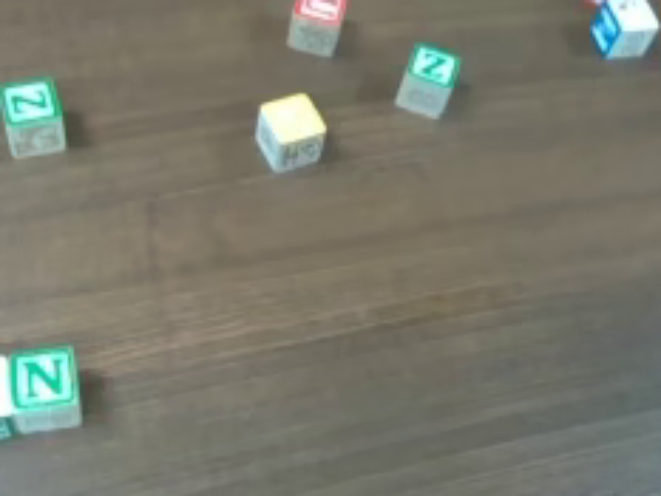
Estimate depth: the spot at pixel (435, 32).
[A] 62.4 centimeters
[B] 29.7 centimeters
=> A
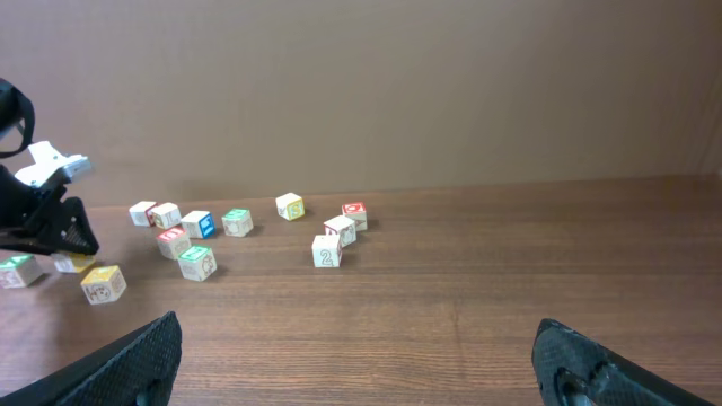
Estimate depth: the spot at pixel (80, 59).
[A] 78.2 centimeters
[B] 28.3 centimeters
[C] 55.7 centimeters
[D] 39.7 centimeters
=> C
